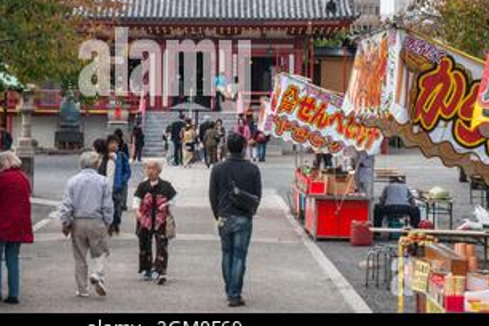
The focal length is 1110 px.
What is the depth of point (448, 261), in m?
9.35
